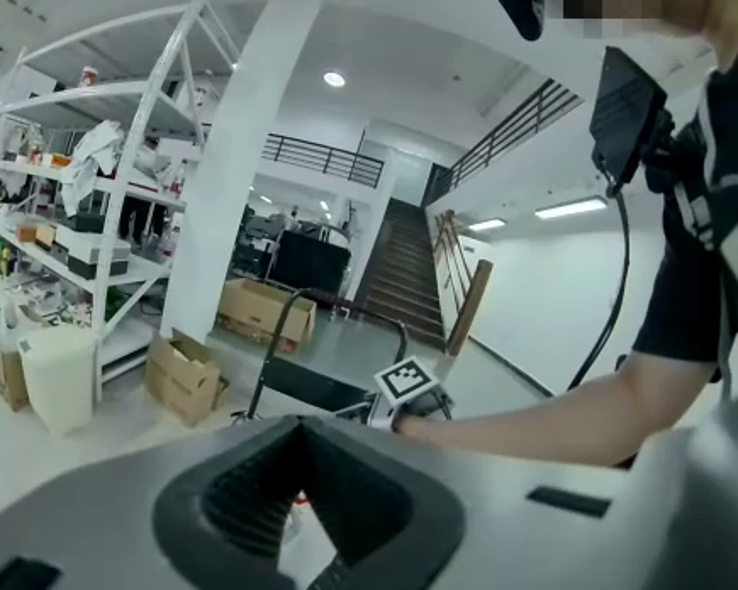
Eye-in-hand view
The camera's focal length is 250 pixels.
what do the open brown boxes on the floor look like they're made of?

cardboard

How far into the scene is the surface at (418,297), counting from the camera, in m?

I'd estimate 3.94 m.

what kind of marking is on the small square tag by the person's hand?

it has a blocky black and white pattern, like a printed fiducial marker.

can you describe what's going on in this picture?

a wide-angle view of a bright indoor workspace with cluttered white shelves on the left, a staircase at the back, and a person's arm reaching in from the right.

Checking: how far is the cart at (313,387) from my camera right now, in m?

Roughly 0.96 m from the viewpoint.

